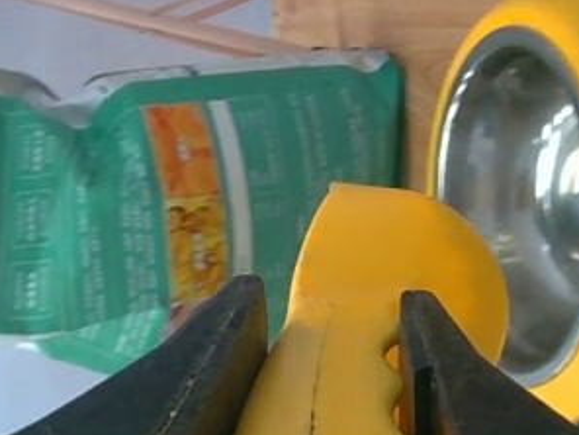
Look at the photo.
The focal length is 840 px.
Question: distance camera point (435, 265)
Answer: Roughly 6.9 inches.

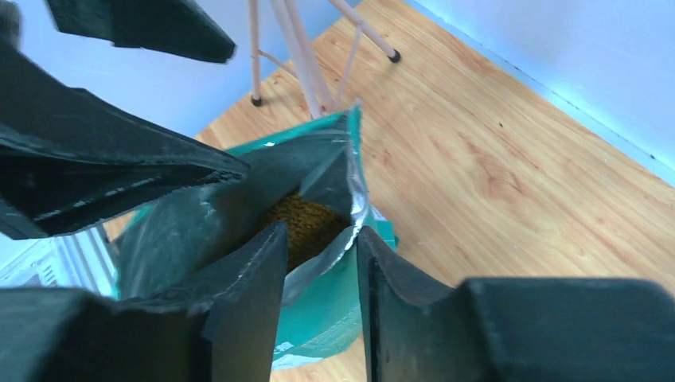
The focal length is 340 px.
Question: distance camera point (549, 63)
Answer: Roughly 19.9 inches.

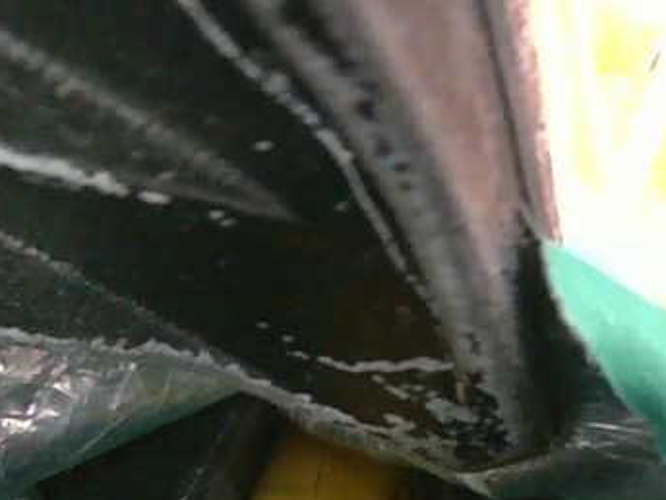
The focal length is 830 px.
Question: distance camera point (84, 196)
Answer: Roughly 1.8 inches.

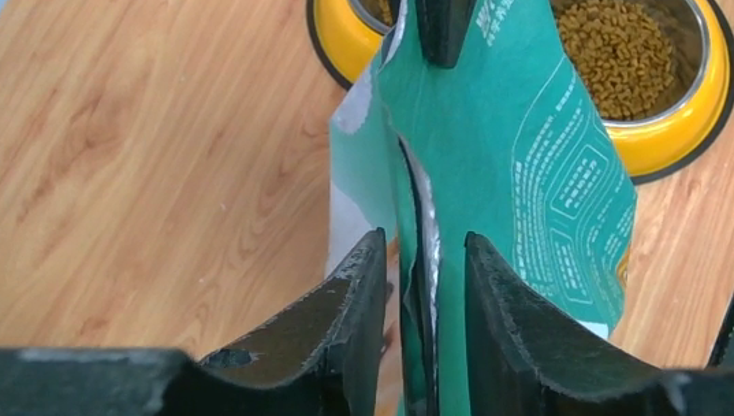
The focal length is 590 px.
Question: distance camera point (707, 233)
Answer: Roughly 17.6 inches.

